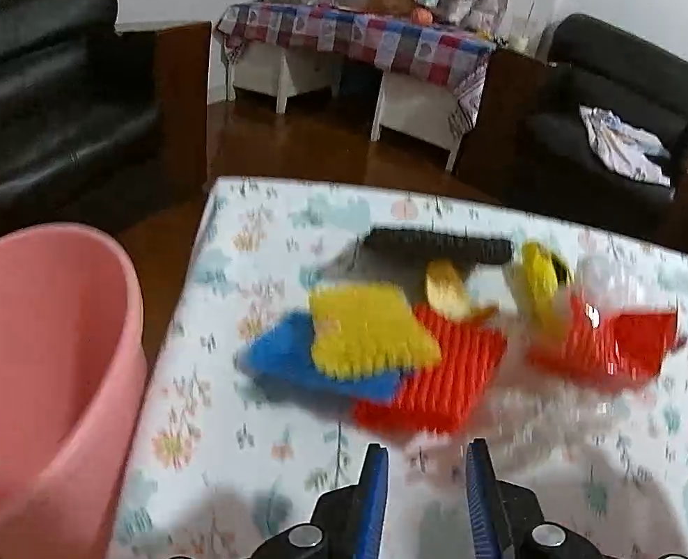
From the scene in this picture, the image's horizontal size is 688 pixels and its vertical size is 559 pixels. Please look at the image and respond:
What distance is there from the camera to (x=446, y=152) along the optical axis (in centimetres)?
175.5

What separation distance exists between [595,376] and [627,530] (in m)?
0.09

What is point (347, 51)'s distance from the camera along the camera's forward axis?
61.09 inches

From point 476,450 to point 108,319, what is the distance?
0.26 metres

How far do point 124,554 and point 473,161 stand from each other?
1533 mm

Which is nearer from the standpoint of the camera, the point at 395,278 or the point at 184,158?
the point at 395,278

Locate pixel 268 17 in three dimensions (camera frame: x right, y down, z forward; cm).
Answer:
(-39.2, -118.4, 166.4)

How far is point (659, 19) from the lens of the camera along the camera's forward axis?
4.120 ft

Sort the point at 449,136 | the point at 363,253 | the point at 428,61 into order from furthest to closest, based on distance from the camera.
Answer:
the point at 449,136 → the point at 428,61 → the point at 363,253

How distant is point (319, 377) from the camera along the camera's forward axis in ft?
0.68

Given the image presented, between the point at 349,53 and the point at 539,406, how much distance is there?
5.503 ft

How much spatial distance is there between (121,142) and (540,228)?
99.9cm

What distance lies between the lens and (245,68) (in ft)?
6.32

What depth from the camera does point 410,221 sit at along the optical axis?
1.176 feet

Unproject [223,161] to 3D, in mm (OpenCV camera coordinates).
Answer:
(-451, -438, 1506)

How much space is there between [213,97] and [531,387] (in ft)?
7.27

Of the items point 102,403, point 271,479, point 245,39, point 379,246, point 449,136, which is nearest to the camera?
point 102,403

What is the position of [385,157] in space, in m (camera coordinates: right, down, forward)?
(0.149, -0.481, 1.643)

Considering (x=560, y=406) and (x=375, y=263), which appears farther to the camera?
(x=375, y=263)

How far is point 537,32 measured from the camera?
1.58 m

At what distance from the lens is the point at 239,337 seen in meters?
0.25

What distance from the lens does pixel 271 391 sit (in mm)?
227

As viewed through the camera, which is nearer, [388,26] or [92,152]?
[92,152]
